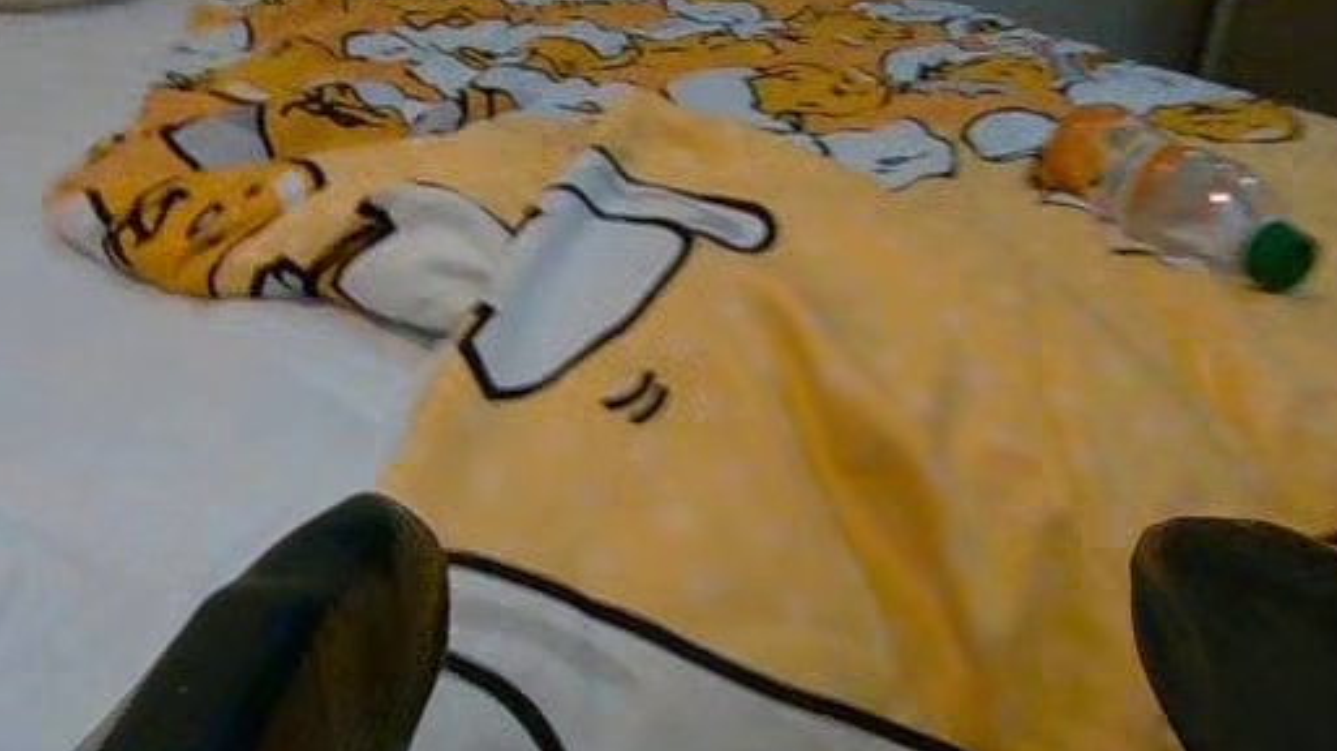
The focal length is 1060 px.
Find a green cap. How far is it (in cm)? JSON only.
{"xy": [1278, 256], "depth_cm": 45.9}
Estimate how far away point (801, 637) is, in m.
0.309
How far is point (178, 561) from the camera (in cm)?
33.1
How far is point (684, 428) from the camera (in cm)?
34.3
